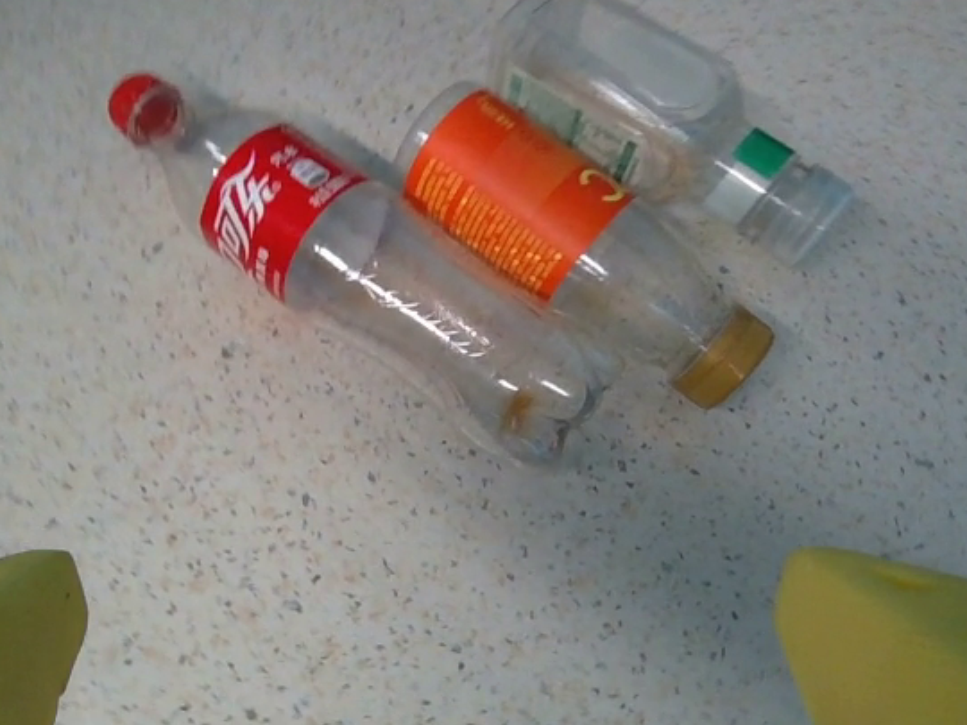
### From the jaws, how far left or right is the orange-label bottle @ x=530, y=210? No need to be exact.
That's 4 cm to the right.

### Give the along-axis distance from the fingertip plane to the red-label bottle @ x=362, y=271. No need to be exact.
That'd be 17 cm.

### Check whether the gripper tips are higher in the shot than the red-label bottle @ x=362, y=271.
No.

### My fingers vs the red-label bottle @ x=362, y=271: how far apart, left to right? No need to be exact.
It's 2 cm to the left.

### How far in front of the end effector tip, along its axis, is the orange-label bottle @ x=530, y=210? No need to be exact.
18 cm or so.

